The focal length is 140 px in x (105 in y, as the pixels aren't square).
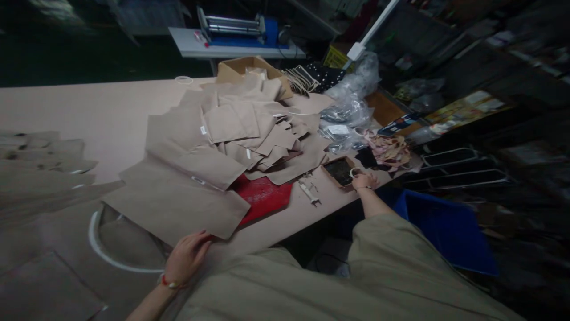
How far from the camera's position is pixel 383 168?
78.2cm

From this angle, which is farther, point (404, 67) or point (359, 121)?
point (404, 67)

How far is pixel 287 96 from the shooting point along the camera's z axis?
0.787 meters

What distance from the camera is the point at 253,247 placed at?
1.586 ft

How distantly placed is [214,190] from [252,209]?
170mm

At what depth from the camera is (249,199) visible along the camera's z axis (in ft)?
1.769

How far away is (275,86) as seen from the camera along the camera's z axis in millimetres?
680

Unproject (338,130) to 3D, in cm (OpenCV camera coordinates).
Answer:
(33.5, -22.4, 79.4)

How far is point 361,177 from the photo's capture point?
57.0 centimetres

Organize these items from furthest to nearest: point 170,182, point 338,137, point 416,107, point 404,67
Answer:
1. point 404,67
2. point 416,107
3. point 338,137
4. point 170,182

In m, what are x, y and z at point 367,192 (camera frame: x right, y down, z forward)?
(0.308, 0.146, 0.490)

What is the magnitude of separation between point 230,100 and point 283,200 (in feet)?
2.097

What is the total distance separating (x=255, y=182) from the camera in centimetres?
57.7

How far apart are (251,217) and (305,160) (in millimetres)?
395

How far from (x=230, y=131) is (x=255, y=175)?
0.265 meters

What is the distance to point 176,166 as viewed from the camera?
0.514 metres

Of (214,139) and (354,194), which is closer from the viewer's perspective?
(214,139)

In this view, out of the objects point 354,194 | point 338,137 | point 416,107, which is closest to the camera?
point 354,194

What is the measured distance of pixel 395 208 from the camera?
90.2 cm

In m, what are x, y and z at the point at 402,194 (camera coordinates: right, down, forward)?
(0.782, 0.284, 0.889)

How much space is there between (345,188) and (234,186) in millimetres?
489

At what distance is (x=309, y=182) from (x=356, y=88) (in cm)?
85.9

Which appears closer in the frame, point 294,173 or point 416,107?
point 294,173
